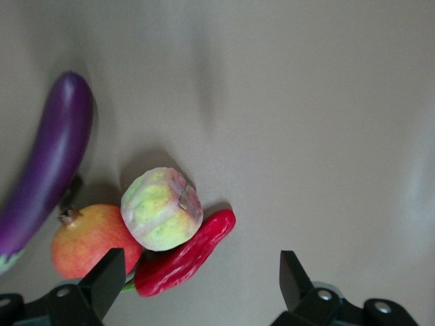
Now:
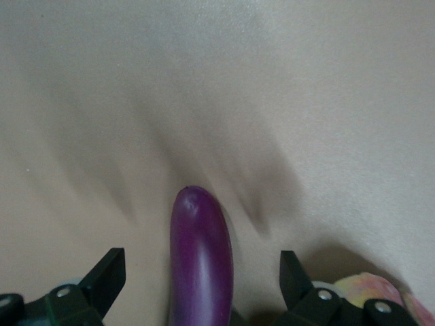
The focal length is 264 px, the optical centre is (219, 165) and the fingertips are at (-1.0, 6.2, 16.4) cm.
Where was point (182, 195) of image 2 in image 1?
[64, 77]
